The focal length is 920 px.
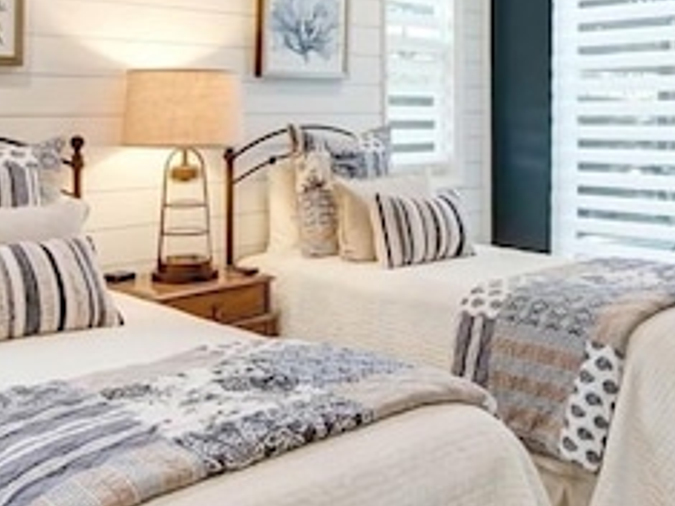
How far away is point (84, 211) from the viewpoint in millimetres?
2876

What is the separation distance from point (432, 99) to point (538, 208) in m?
0.87

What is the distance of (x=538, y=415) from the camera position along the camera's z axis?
2.86 meters

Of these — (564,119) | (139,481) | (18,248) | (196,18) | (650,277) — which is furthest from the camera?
(564,119)

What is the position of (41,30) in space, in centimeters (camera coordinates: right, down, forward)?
(-108, -82, 329)

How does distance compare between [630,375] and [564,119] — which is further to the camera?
[564,119]

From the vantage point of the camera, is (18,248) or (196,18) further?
(196,18)

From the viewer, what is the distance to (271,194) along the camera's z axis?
13.8 ft

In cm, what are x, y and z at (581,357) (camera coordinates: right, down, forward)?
(73, 31, 279)

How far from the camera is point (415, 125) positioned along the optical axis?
197 inches

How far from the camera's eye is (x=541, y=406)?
9.39 feet

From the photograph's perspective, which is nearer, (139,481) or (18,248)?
(139,481)

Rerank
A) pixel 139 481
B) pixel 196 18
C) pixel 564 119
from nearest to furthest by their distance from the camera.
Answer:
pixel 139 481 → pixel 196 18 → pixel 564 119

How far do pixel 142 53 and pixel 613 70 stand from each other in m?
2.55

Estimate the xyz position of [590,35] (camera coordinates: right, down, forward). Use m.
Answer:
(1.37, -1.18, 4.90)

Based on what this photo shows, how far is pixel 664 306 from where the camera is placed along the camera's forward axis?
2.88 metres

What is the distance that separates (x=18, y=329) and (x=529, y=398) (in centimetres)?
153

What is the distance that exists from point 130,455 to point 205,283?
2021 mm

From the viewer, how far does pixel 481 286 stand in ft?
10.6

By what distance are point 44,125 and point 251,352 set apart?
1.54 meters

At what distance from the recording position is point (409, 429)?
185 centimetres

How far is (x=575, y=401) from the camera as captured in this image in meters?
2.77

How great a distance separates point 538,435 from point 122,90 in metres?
2.01
